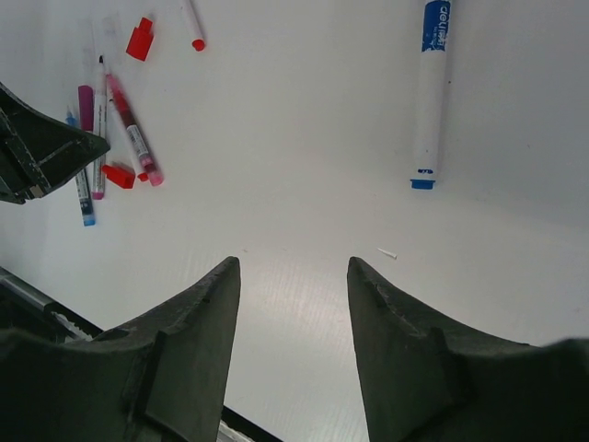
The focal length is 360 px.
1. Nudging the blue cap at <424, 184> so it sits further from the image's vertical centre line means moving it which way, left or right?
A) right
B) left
A)
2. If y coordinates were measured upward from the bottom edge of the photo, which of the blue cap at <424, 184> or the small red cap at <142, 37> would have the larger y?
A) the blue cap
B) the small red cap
B)
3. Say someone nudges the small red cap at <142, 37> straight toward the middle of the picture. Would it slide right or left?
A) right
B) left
A)
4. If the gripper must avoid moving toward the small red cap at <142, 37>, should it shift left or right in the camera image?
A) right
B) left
A)
